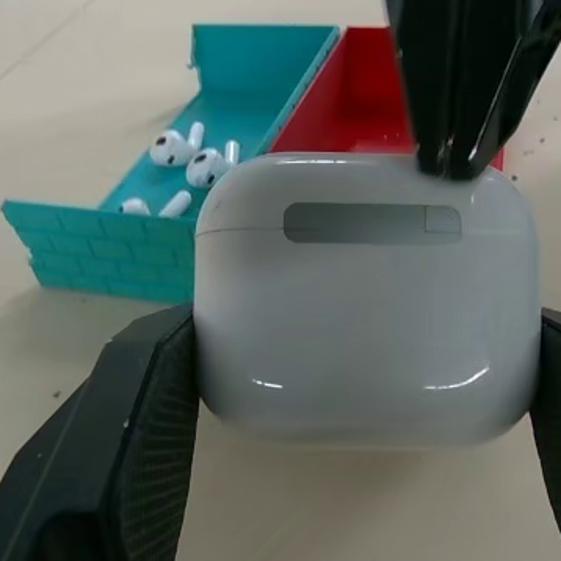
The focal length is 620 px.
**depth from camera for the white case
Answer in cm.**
8.8cm

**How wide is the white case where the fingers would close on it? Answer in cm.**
5.0cm

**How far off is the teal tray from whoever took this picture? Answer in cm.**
27.2cm

